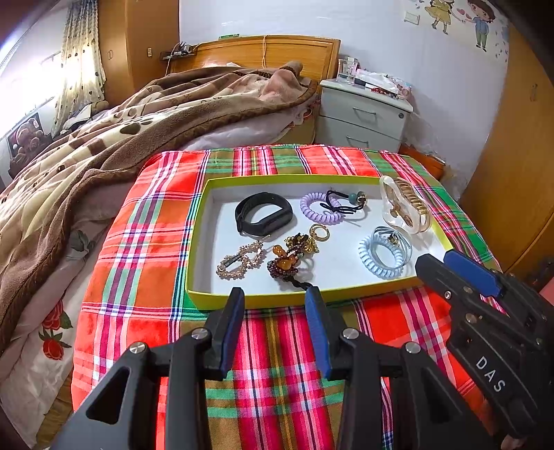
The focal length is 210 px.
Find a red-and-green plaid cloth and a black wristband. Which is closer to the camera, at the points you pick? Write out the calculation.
Red-and-green plaid cloth: pixel (274, 400), depth ≈ 12.3 cm
Black wristband: pixel (277, 219), depth ≈ 21.8 cm
Depths: 12.3 < 21.8
Answer: red-and-green plaid cloth
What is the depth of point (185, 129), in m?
0.450
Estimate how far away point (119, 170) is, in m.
0.343
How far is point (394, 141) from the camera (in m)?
0.730
